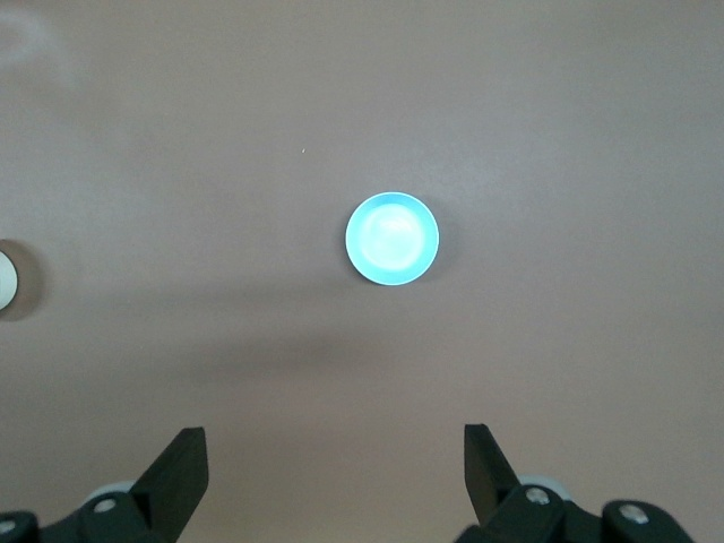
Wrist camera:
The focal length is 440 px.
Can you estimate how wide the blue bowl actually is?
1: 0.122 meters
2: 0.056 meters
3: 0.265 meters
1
